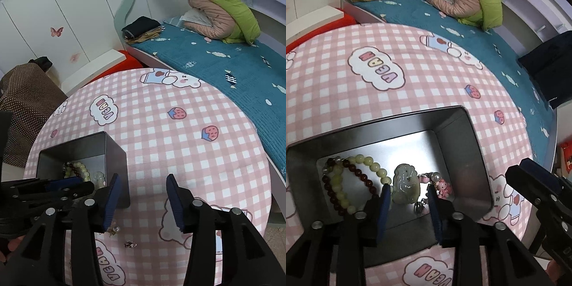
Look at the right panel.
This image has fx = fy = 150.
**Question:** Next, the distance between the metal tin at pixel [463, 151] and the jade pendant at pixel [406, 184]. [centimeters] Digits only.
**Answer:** 7

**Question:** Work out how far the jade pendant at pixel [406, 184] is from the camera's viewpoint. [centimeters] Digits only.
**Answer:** 15

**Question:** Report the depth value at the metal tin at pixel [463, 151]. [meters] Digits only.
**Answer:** 0.13

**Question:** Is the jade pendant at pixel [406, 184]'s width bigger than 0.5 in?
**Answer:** Yes.

